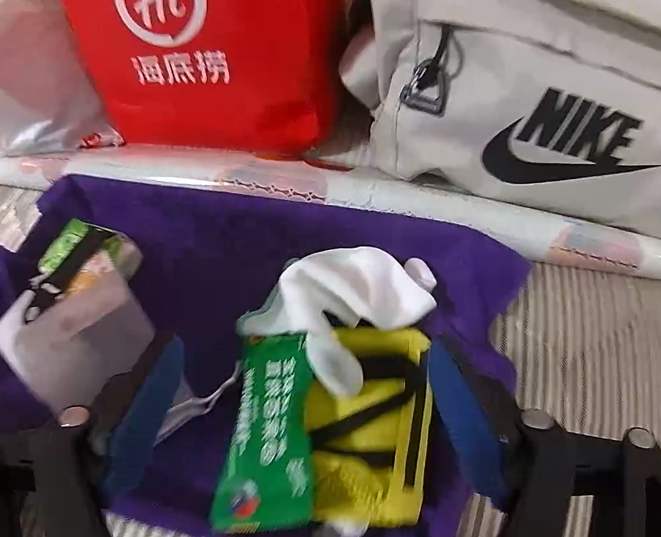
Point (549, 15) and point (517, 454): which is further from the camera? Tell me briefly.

My answer is point (549, 15).

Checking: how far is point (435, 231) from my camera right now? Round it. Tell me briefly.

About 24 centimeters from the camera.

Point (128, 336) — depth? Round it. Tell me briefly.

Close to 21 centimeters.

